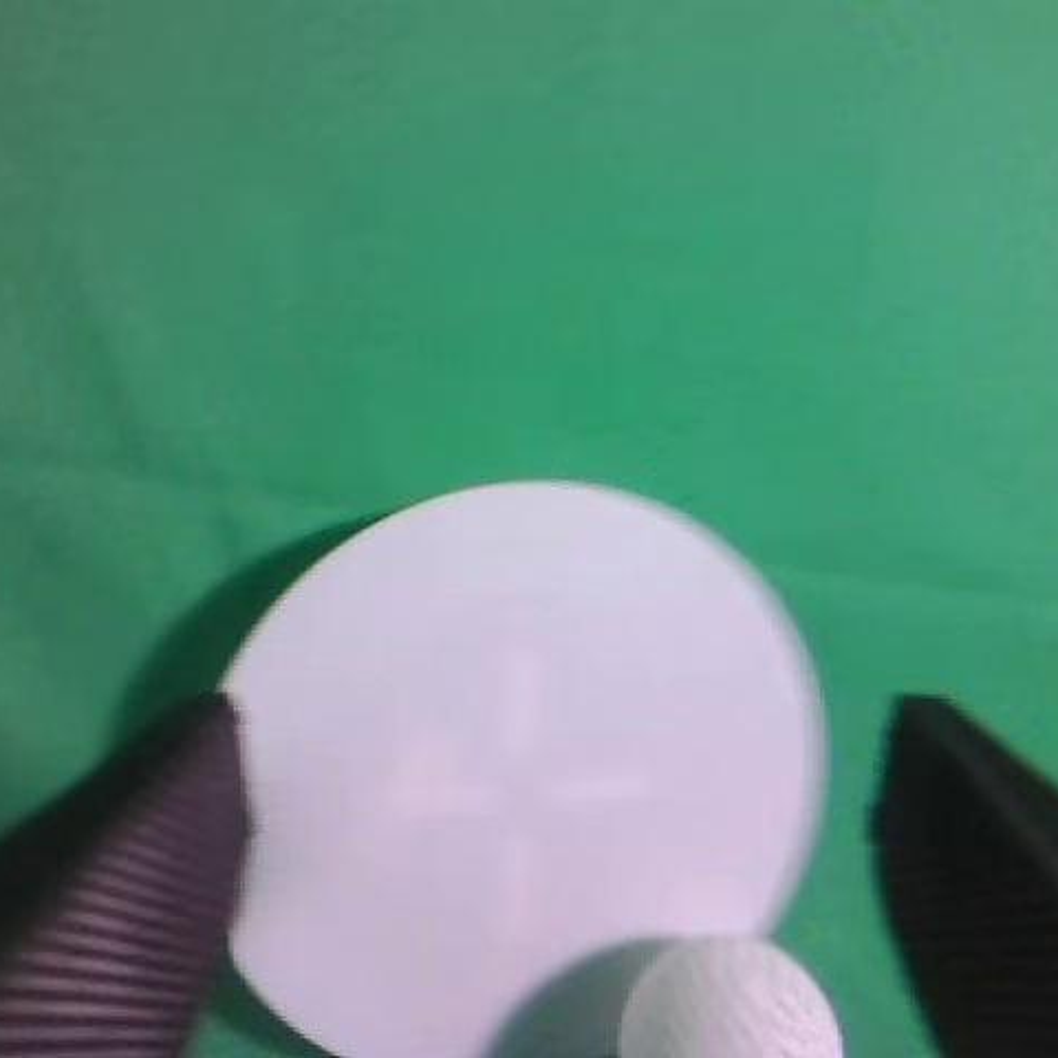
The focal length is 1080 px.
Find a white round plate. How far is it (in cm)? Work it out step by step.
Pixel: (534, 732)
Opposite edges: (518, 483), (531, 999)
Size in the image = √((531 - 518)² + (999 - 483)²) = 516 px
Actual size ≈ 10.4 cm
Depth = focal length × actual size / size in the image = 1080 × 10.4 / 516 = 21.8 cm
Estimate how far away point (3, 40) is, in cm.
21.8
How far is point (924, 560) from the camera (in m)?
0.223
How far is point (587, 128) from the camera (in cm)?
22.1
